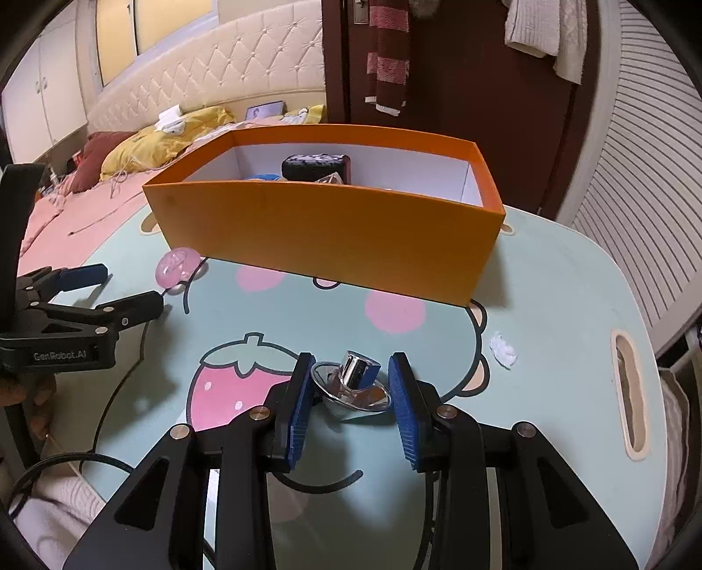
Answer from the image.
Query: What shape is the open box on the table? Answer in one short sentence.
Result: The box is a long rectangle.
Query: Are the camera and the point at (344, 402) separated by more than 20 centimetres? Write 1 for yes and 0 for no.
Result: 0
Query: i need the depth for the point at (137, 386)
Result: ~11.5 centimetres
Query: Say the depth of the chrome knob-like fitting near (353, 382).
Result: ~10.7 centimetres
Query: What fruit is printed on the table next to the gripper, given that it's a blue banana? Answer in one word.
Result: Strawberry
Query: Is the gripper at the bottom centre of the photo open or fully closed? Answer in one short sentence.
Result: It is partly open, with its jaws on either side of a shiny metal object.
